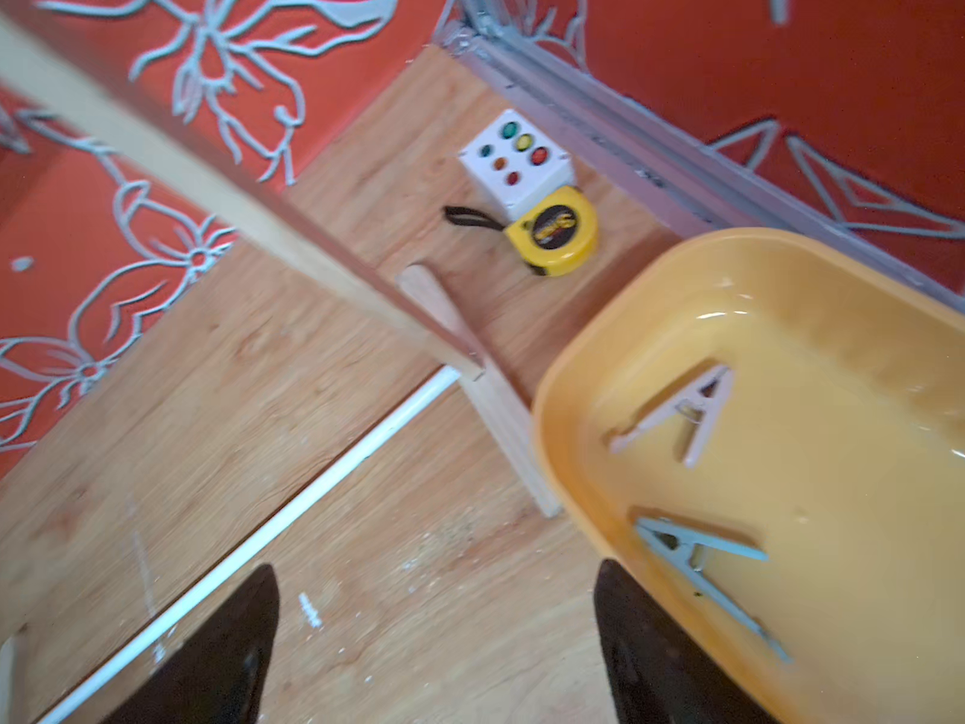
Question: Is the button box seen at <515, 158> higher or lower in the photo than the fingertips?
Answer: higher

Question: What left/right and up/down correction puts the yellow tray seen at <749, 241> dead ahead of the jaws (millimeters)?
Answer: right 152, then up 45

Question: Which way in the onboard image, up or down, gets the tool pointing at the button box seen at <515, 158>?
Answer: up

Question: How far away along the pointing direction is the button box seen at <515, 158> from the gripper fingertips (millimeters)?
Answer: 287

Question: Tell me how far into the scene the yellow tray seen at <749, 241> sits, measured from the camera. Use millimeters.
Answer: 200

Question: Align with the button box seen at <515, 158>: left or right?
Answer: right

